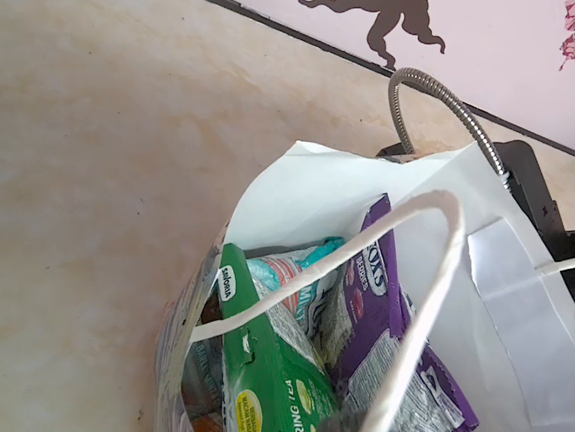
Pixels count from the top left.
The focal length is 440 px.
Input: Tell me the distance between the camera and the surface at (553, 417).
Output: 21.8 cm
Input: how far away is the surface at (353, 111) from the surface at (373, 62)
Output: 14.1 cm
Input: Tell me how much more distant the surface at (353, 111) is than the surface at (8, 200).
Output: 21.6 cm
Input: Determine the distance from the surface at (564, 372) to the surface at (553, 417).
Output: 2.4 cm
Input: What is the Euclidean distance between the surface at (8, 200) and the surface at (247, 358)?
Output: 26.2 cm
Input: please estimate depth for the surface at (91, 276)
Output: 38.1 cm
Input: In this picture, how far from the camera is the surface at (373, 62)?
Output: 68.6 cm
